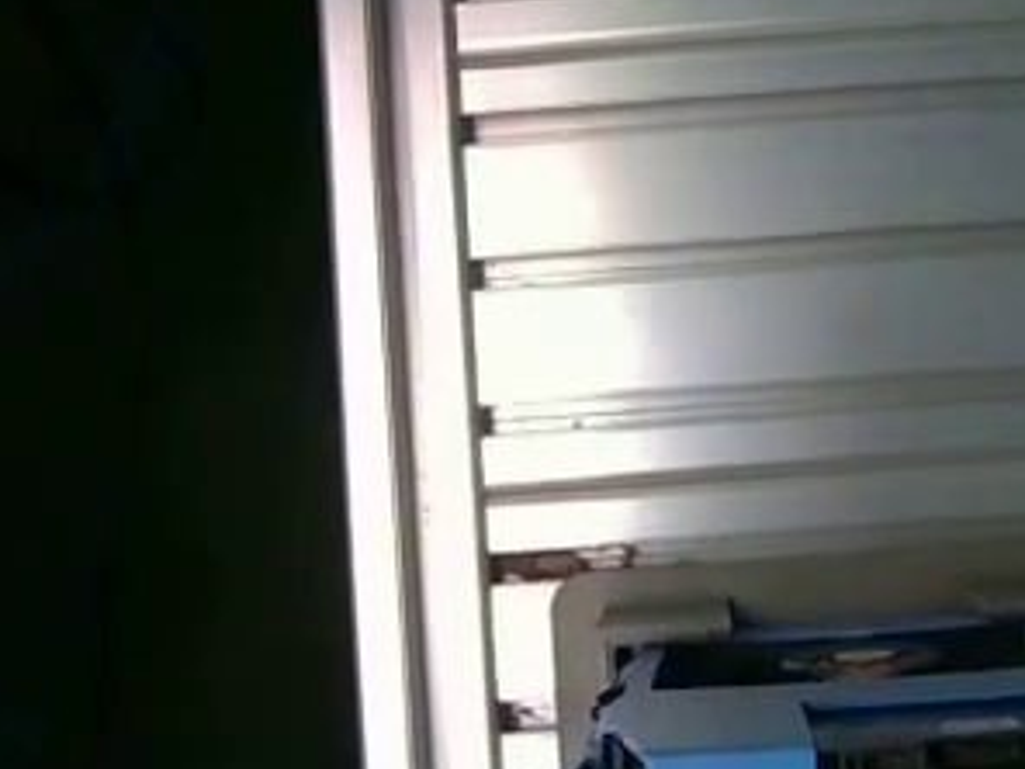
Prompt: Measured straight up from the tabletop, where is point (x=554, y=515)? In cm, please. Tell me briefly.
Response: Point (x=554, y=515) is 0.0 cm above the tabletop.

